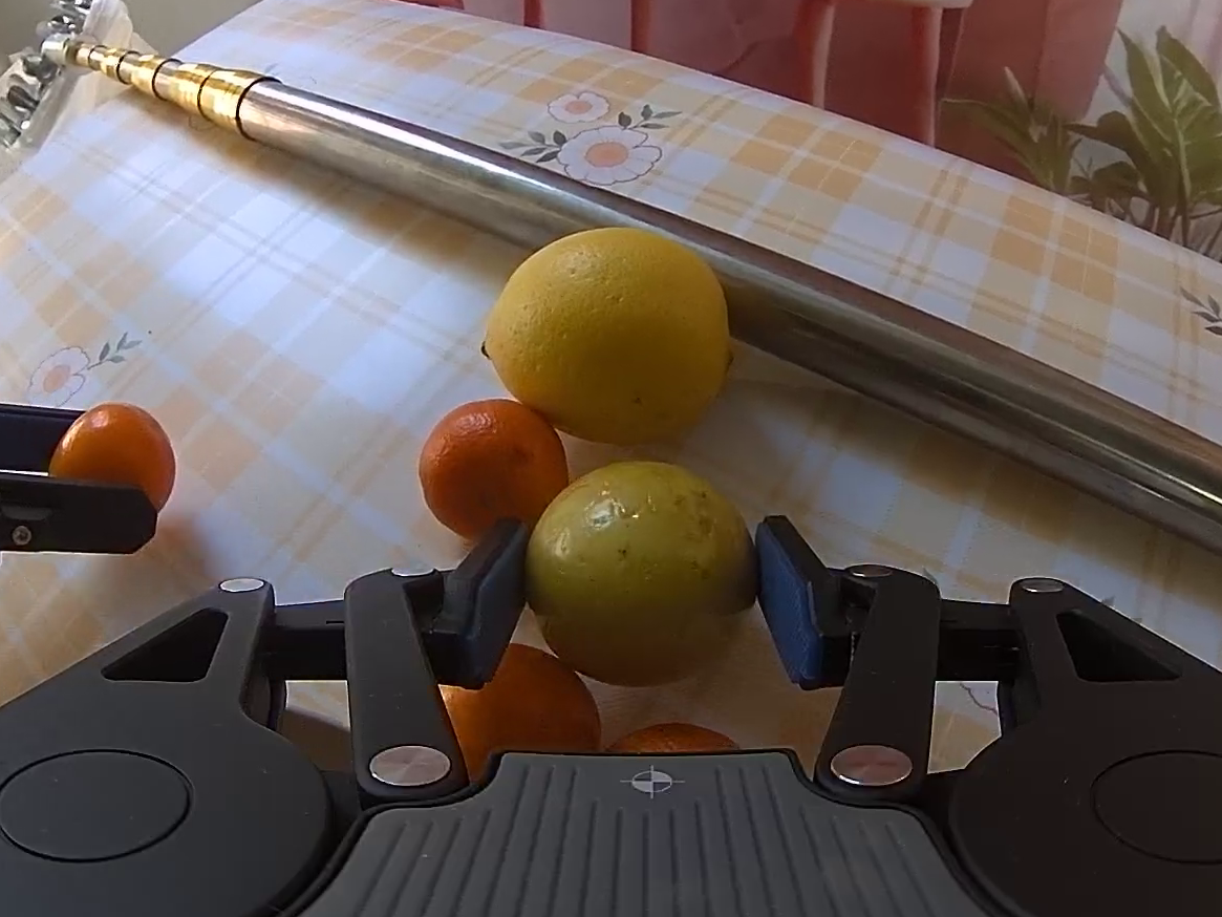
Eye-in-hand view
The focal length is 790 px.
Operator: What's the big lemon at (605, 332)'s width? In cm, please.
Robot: Just about 6 cm.
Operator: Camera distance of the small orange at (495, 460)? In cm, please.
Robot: Its depth is about 18 cm.
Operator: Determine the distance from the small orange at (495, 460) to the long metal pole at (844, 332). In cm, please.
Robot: Straight line: 10 cm.
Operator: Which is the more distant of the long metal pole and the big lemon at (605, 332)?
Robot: The farther one is the long metal pole.
